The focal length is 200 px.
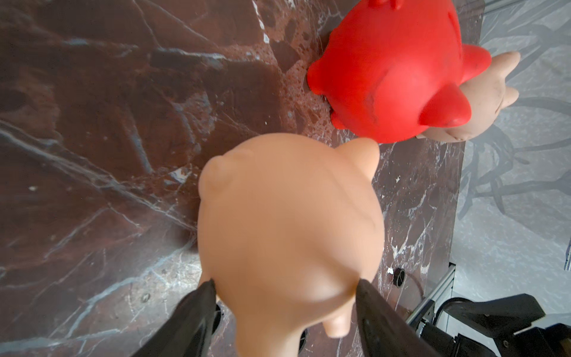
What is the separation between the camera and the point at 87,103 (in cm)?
10.5

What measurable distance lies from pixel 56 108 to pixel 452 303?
0.38m

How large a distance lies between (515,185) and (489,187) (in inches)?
2.07

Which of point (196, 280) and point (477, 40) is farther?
point (477, 40)

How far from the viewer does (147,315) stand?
0.441 ft

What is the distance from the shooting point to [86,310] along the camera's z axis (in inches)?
4.54

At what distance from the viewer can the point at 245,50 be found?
153mm

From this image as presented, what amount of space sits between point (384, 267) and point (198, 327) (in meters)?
0.35

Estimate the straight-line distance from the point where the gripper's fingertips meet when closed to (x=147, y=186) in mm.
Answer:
102

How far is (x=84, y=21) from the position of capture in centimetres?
10.1

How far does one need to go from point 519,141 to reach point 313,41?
2.312 feet

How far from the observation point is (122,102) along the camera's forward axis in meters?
0.11

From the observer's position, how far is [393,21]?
0.13 m

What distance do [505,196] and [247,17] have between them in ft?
2.62

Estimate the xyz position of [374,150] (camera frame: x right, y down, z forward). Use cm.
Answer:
(5.5, -1.5, 12.2)

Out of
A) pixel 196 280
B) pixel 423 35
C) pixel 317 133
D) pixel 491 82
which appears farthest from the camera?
pixel 491 82

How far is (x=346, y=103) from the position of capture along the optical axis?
169 millimetres

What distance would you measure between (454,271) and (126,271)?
0.90m

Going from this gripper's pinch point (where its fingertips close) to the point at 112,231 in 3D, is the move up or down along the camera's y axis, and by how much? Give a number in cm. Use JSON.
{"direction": "up", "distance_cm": 2.0}

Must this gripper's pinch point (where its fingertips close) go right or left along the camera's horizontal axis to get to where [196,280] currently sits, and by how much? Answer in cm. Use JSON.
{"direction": "left", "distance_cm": 6.7}

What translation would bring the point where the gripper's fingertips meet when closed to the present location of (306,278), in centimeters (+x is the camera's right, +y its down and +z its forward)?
(0.9, -1.1, -1.1)

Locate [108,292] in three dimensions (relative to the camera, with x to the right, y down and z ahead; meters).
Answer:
(-0.106, 0.065, 0.121)

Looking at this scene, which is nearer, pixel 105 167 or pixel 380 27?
pixel 105 167

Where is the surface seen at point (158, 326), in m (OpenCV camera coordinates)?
(-0.088, 0.097, 0.139)

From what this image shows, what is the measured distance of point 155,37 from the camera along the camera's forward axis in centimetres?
12.0

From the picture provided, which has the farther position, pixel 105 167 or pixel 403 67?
pixel 403 67

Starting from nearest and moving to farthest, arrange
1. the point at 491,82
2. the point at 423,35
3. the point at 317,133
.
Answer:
the point at 423,35 → the point at 317,133 → the point at 491,82
